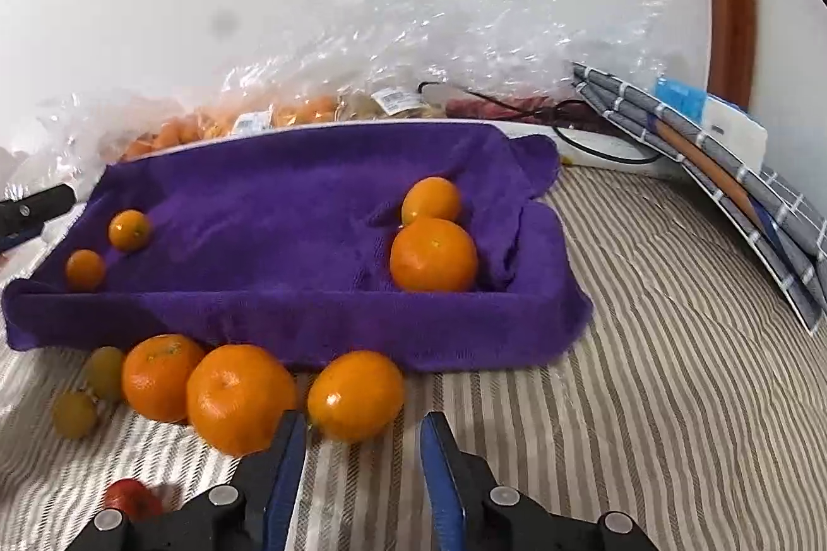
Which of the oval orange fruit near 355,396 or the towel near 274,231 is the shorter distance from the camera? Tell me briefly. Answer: Looks like the oval orange fruit.
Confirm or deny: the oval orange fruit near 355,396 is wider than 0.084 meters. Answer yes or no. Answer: no
